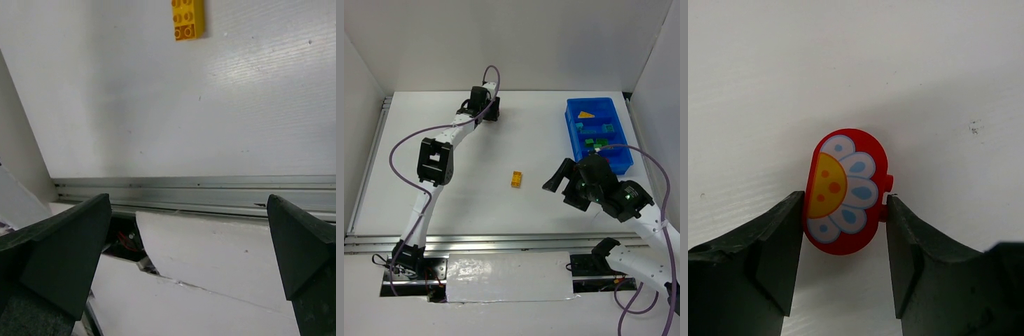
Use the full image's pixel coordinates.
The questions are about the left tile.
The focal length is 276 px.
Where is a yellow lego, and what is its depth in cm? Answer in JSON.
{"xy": [187, 19], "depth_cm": 30.7}
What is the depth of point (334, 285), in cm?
7.6
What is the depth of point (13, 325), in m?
0.076
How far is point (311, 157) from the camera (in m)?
0.298
